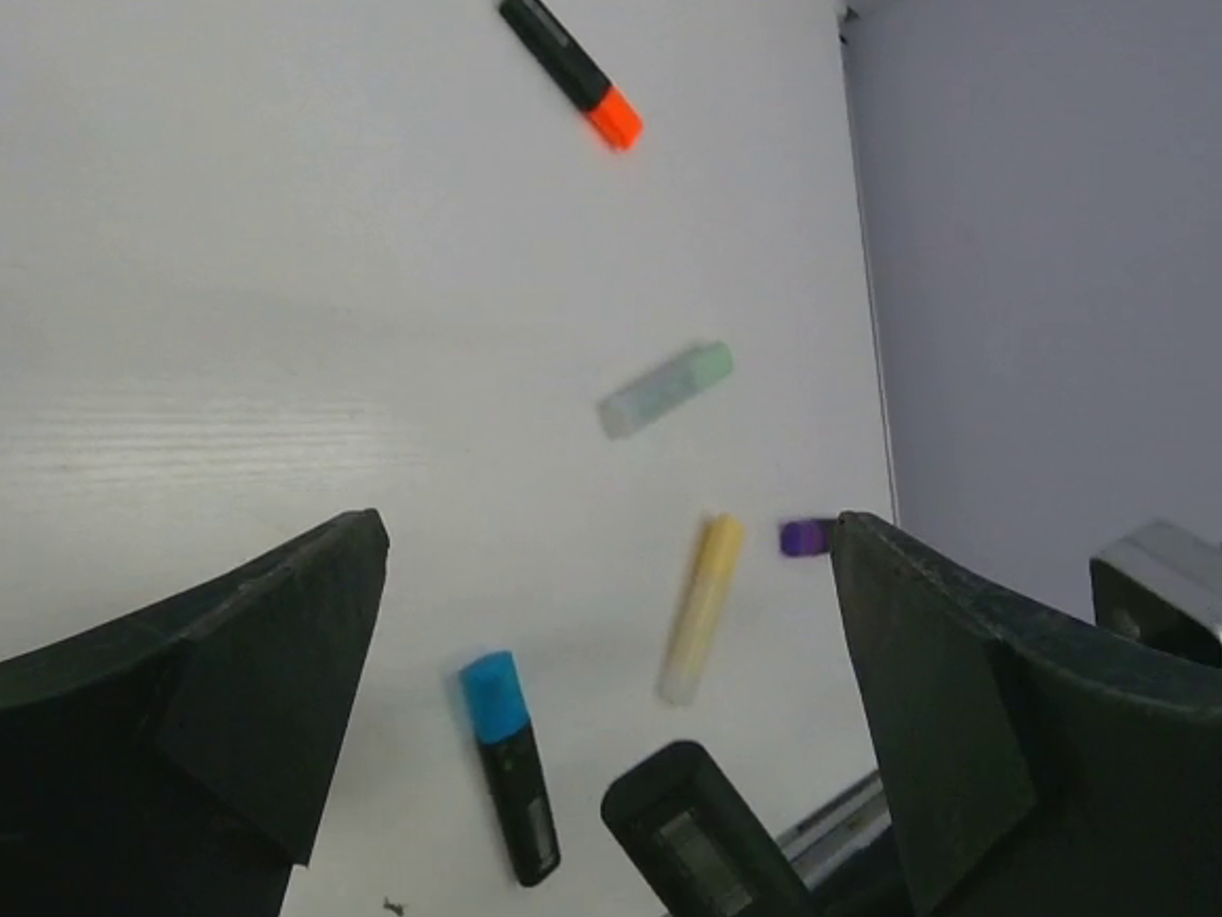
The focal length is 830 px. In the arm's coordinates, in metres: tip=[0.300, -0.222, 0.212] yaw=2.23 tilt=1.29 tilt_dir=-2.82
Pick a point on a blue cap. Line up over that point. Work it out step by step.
Blue cap: pixel (491, 681)
Spot straight below the gripper: (166, 580)
Error right in the image ~ 0.136 m
Error up in the image ~ -0.037 m
Image right, in the arm's axes = (cos(yaw), sin(yaw)) = (cos(2.23), sin(2.23)) = (-0.612, 0.790)
Image up, in the arm's axes = (-sin(yaw), cos(yaw)) = (-0.790, -0.612)
Move = error right * image right + error up * image up = 0.136 * (-0.612, 0.790) + (-0.037) * (-0.790, -0.612) = (-0.054, 0.130) m
Goal = tip + move = (0.300, -0.222) + (-0.054, 0.130) = (0.246, -0.092) m
Length of the move = sqrt((-0.054)**2 + 0.130**2) = 0.141 m
Already lined up (within 0.02 m)? 0.141 >= 0.02, so no
